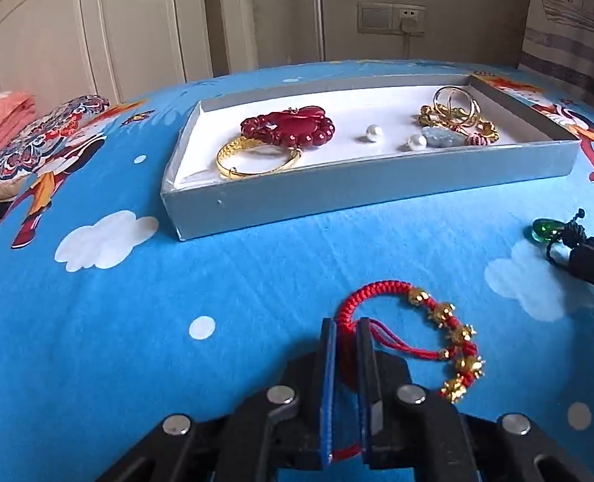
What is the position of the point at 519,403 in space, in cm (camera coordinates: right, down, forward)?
(8.1, 6.2, 9.6)

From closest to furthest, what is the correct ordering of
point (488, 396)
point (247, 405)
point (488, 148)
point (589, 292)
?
point (247, 405) < point (488, 396) < point (589, 292) < point (488, 148)

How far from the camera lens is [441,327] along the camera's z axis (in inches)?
5.06

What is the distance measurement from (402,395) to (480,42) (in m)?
0.969

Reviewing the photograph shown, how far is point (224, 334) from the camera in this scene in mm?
140

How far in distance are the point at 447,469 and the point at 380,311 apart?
0.092 metres

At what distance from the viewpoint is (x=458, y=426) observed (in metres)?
0.059

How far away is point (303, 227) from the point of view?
0.615ft

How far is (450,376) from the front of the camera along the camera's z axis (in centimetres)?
11.1

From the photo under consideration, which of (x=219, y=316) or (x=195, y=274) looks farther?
(x=195, y=274)

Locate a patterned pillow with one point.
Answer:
(41, 142)

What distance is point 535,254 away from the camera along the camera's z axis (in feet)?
0.489

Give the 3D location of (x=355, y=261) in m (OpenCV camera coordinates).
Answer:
(0.028, 0.010, 0.163)

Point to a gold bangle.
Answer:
(255,159)

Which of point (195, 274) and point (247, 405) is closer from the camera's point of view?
point (247, 405)

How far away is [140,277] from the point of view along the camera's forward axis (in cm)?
17.3

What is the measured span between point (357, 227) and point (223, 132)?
165 millimetres

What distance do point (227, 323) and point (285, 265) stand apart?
0.042 metres

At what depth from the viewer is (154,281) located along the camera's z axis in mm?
170

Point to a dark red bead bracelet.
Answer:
(287, 131)

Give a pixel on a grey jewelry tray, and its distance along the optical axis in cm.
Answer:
(375, 186), 18.5 cm
